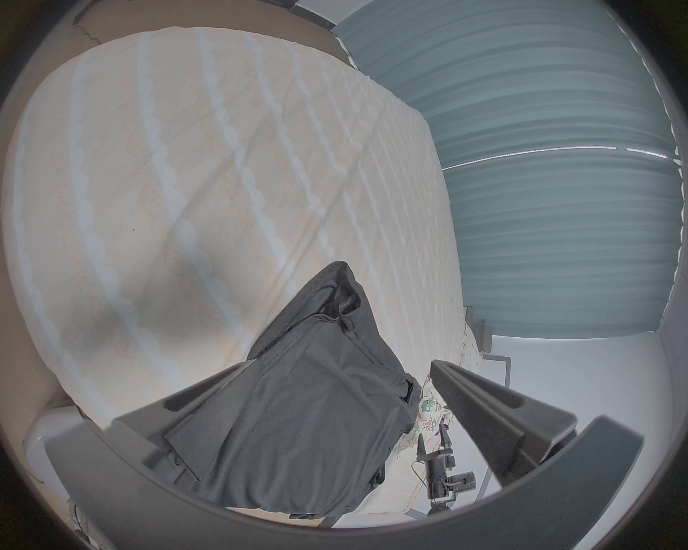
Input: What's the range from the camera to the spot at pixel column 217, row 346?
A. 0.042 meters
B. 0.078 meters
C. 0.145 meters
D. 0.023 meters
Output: C.
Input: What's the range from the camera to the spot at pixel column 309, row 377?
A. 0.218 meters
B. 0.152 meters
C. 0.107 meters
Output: A.
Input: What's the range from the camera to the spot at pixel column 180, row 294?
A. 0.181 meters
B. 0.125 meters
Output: B.
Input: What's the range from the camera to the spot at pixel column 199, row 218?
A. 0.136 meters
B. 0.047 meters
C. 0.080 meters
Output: A.
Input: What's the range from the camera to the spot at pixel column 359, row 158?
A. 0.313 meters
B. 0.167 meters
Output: A.
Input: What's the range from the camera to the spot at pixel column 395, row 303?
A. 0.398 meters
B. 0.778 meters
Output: A.
